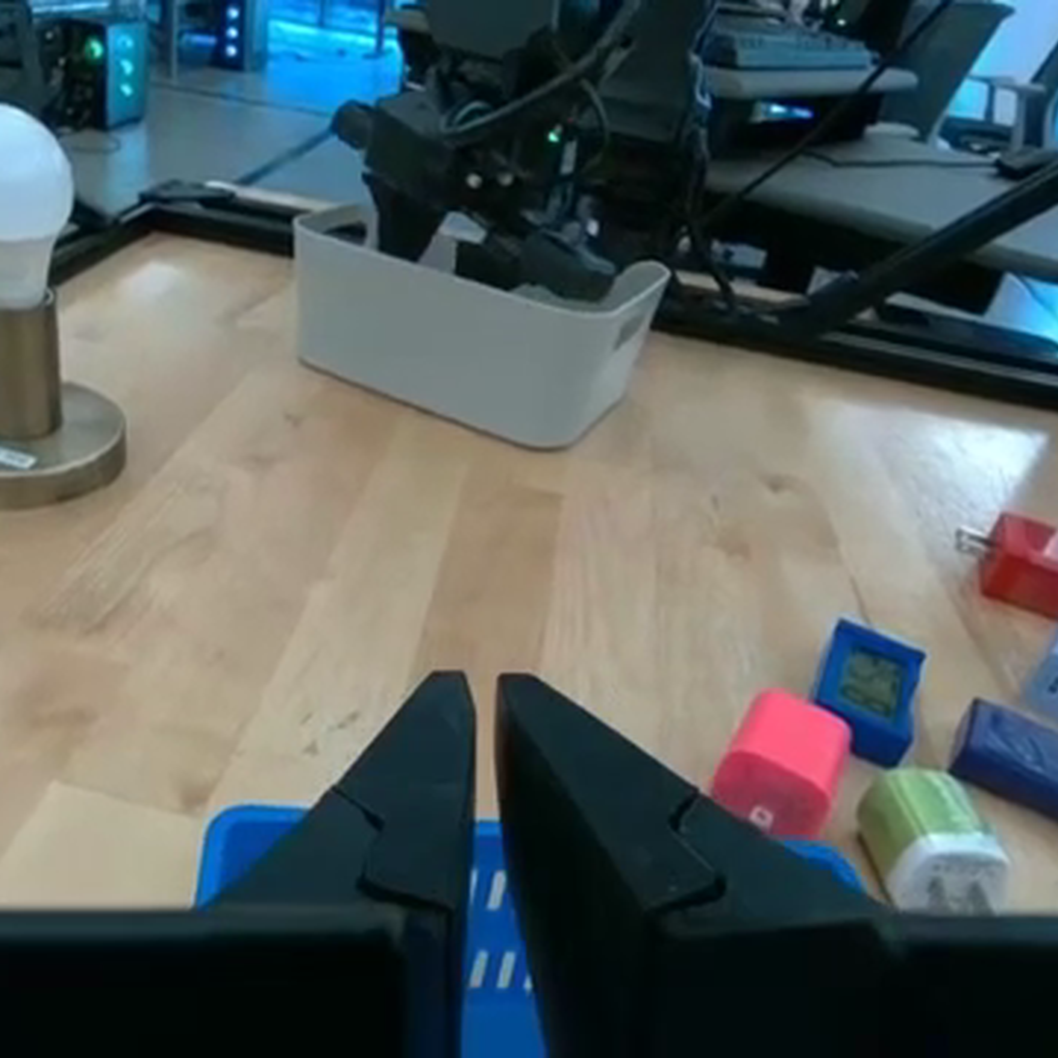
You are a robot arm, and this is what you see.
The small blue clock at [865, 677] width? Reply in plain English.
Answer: About 3.6 cm across.
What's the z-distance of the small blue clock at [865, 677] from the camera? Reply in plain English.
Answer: That's 37.1 cm.
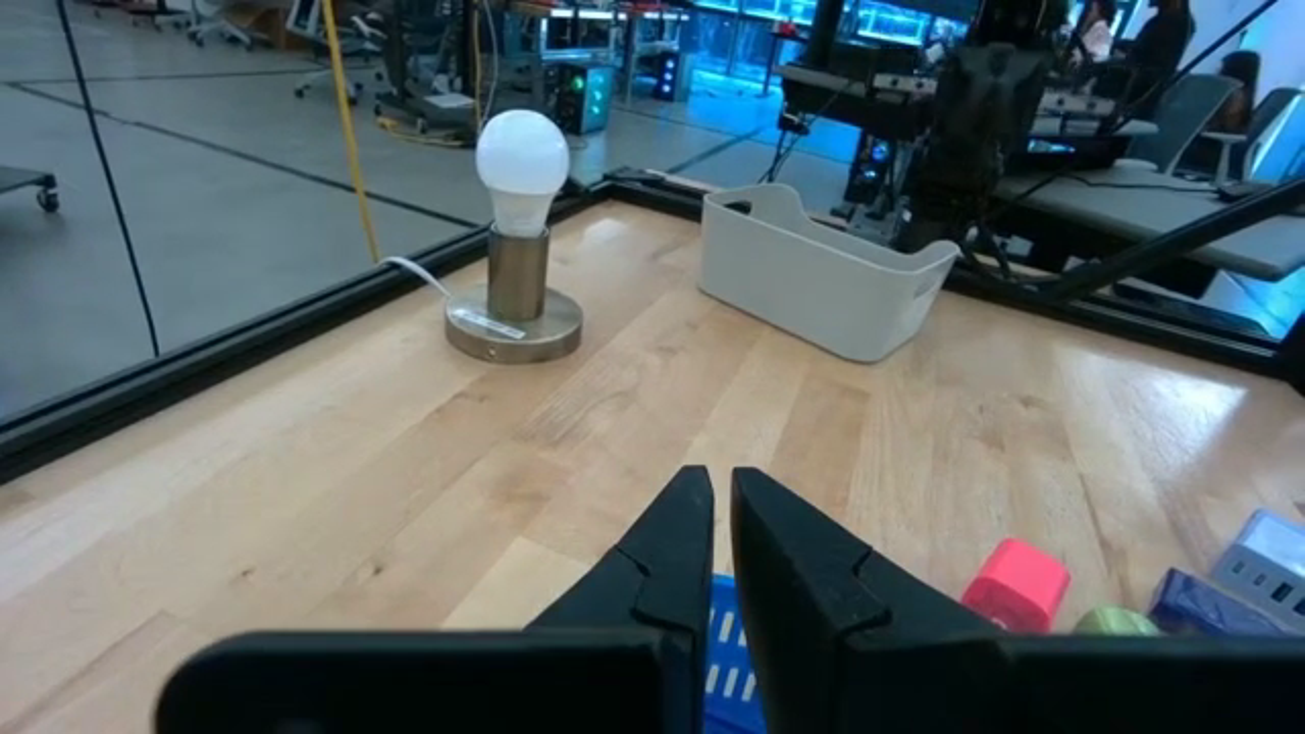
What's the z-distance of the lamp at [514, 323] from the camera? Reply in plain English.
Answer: That's 46.0 cm.
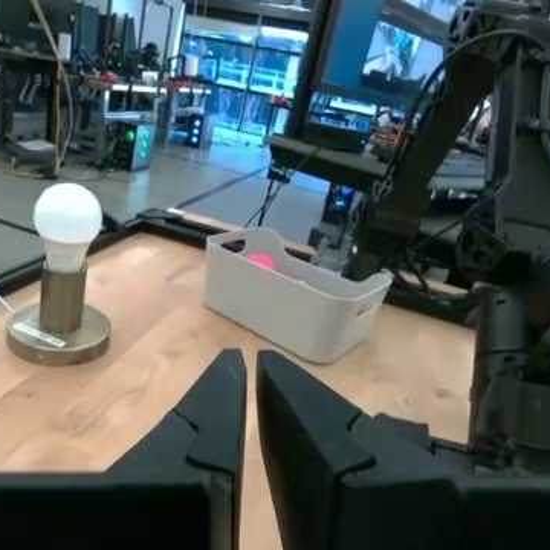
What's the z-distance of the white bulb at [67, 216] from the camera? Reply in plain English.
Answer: That's 41.7 cm.
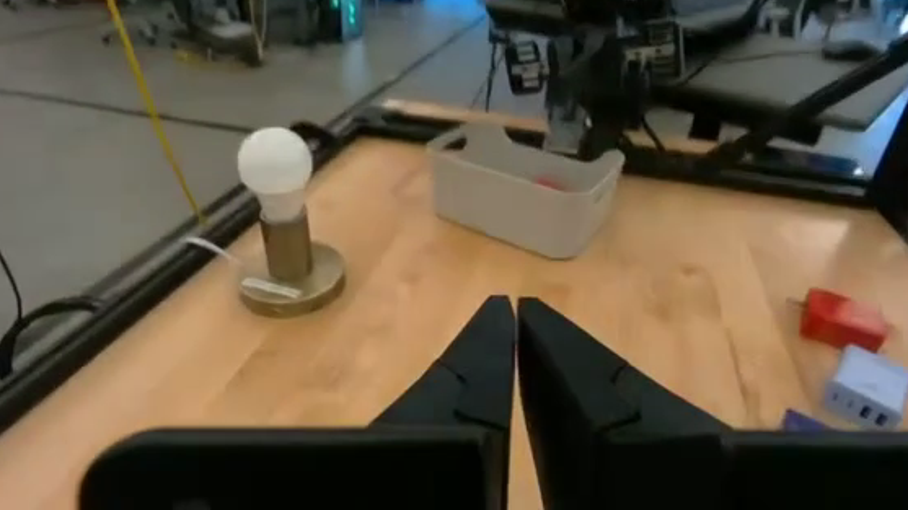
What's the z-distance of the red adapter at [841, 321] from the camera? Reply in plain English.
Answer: That's 45.0 cm.
